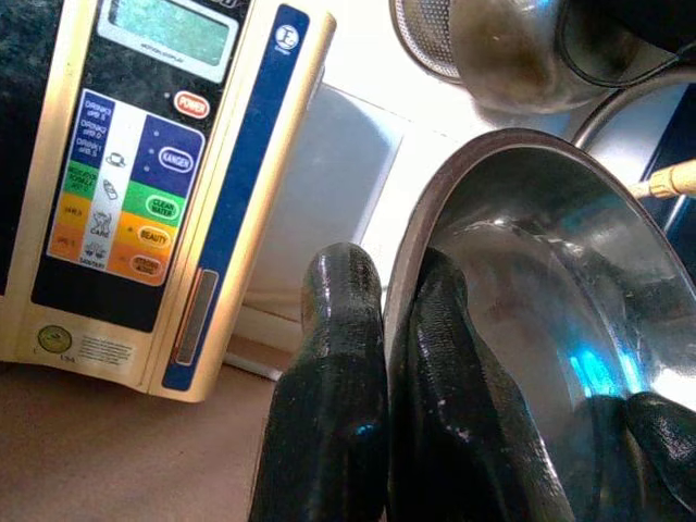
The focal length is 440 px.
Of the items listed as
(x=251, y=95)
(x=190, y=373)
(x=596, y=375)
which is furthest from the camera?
(x=190, y=373)

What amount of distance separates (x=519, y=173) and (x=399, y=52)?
33.3 cm

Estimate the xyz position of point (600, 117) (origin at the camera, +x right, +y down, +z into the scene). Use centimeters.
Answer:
(25.7, -14.7, 45.5)

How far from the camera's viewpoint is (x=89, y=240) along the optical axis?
261mm

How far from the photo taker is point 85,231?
0.26 meters

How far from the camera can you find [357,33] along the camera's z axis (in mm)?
424

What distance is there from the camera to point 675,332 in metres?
0.18

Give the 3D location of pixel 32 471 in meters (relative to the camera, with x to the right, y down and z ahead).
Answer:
(-0.174, 0.114, 0.237)

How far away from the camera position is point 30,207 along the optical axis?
25.0 centimetres

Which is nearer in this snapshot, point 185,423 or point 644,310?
point 644,310

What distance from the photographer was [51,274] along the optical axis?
0.26m

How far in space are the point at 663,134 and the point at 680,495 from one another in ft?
1.47

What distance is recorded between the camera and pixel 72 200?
0.25 meters

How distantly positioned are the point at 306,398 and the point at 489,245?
12.2 cm

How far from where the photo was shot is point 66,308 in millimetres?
268

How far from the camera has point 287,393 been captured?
0.212ft

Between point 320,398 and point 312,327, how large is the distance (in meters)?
0.02

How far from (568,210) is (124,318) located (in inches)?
10.17

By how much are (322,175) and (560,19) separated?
0.24m

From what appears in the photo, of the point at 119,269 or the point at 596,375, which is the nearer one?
the point at 596,375

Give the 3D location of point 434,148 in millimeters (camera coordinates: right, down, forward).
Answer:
(85, -116, 459)

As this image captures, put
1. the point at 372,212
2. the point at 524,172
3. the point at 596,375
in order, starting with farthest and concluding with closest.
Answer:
the point at 372,212, the point at 596,375, the point at 524,172
